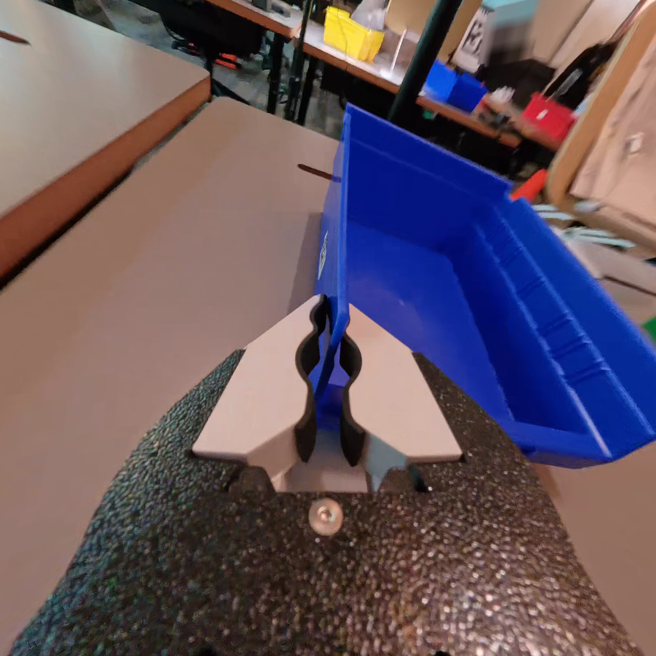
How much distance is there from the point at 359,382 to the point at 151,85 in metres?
0.475

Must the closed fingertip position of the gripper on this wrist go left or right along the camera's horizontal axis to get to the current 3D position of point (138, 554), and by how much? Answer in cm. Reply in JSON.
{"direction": "left", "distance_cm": 3.2}

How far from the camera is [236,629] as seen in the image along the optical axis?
1.51 inches

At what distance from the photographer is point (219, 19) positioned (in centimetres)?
117.0

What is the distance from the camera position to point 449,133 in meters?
1.475

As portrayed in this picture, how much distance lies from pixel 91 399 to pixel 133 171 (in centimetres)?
26.0

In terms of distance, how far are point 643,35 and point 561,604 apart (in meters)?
0.575

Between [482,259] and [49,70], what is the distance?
51.1cm

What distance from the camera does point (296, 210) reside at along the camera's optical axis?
0.330 metres

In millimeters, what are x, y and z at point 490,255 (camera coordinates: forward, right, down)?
(308, 181, -82)

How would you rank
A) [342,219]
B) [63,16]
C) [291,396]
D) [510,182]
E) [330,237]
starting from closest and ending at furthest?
[291,396], [342,219], [330,237], [510,182], [63,16]

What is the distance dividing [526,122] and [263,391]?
2196 mm

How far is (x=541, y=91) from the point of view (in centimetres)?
205.7

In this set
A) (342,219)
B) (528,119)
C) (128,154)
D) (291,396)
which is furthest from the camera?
(528,119)

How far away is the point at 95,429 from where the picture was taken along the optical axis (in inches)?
5.57

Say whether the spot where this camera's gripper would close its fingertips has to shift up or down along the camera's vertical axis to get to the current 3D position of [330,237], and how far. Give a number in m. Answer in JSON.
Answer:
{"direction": "up", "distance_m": 0.044}

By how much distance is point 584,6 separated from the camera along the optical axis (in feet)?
16.312

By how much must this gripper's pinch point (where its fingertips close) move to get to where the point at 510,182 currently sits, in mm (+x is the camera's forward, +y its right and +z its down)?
(160, 207, -150)

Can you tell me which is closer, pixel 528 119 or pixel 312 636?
pixel 312 636

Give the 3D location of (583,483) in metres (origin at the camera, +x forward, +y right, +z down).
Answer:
(0.224, 0.208, 0.126)

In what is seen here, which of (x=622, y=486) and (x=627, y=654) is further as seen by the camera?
(x=622, y=486)

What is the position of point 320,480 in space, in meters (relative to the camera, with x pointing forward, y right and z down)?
(0.161, -0.005, 0.090)

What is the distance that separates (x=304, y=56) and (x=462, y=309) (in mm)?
1599

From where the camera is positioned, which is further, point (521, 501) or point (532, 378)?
point (532, 378)

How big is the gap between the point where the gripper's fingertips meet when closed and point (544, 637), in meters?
0.131

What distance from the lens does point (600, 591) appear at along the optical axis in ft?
0.575

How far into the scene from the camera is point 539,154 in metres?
1.538
